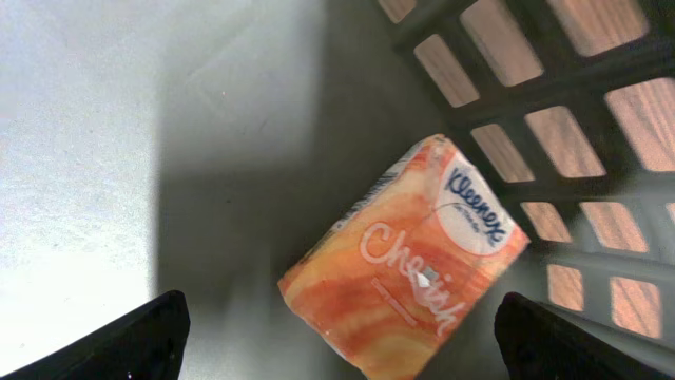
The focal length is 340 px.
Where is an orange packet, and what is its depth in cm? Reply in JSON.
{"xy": [385, 286], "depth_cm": 10.6}
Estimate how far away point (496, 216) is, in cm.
11.8
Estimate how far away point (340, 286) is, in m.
0.105
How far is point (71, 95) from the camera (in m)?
0.103
